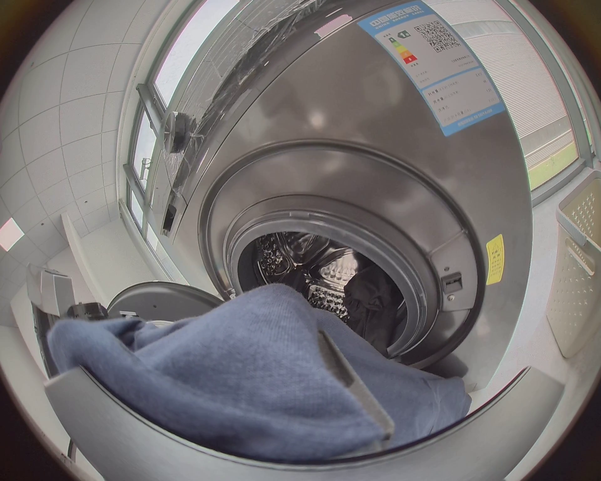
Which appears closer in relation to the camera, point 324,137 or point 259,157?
point 324,137

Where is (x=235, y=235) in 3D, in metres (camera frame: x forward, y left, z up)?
(0.225, 0.095, 0.007)

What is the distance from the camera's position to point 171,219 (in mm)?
282

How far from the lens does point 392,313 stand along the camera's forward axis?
10.09 inches

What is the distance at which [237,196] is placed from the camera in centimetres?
19.1

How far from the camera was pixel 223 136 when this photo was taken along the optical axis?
0.146 m

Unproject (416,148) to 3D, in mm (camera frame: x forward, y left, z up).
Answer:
(91, -83, 66)

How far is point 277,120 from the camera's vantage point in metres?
0.121

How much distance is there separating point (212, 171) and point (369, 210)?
7.32 inches

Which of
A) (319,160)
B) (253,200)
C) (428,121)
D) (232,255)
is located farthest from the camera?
(232,255)

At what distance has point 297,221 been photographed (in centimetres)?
16.7

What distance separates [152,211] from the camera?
322 mm

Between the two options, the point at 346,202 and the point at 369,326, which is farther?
the point at 369,326

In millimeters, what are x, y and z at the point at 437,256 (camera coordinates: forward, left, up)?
(125, -130, -15)

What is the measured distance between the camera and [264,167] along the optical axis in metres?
0.154

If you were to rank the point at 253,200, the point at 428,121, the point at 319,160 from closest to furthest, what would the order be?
the point at 428,121 < the point at 319,160 < the point at 253,200

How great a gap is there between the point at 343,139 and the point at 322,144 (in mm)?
18

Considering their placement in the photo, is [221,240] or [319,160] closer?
[319,160]

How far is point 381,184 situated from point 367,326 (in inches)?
10.37

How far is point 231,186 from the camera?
184mm

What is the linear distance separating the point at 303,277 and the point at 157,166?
1.759 feet

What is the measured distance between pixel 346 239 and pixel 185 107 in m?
0.259
